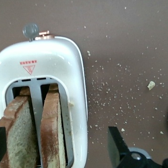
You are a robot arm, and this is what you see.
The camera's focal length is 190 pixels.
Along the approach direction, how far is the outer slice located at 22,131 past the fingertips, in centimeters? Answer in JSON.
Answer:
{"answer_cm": 7.1}
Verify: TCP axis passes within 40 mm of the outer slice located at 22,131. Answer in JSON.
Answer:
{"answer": false}
